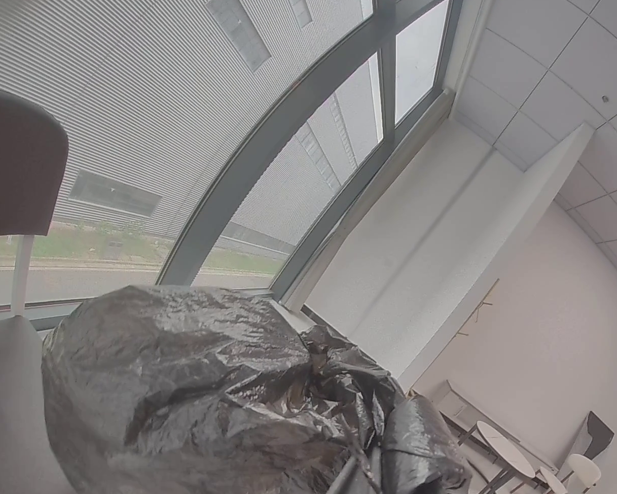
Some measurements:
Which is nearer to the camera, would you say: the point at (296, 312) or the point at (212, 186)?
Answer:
the point at (212, 186)
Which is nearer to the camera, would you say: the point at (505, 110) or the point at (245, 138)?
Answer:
the point at (245, 138)
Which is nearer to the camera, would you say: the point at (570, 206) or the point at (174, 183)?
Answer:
the point at (174, 183)
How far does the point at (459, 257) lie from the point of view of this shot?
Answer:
2.51 metres
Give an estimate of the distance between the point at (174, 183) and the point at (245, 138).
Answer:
0.41 metres
